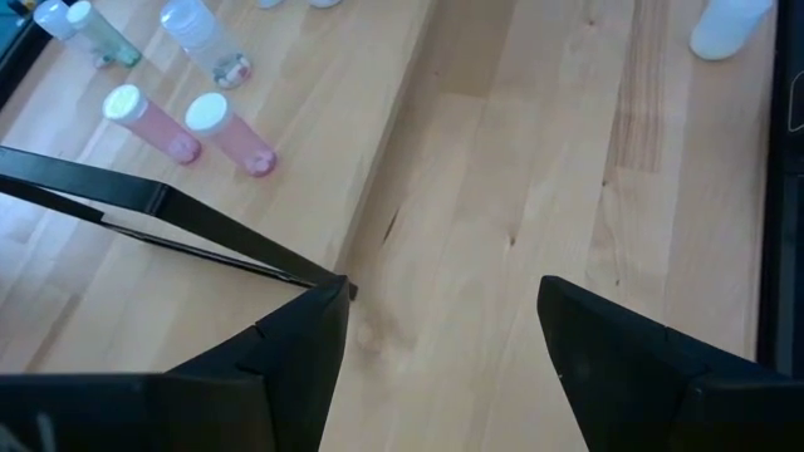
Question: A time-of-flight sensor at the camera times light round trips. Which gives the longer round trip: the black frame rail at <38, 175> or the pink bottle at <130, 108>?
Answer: the pink bottle

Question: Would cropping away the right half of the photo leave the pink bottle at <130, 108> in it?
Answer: yes

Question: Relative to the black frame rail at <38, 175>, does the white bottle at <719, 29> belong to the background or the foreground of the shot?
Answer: the background

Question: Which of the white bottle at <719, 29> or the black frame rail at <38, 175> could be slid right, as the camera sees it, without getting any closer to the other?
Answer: the white bottle

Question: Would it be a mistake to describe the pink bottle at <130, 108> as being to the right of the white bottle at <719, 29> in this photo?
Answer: yes

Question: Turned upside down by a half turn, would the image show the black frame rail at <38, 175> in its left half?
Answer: no

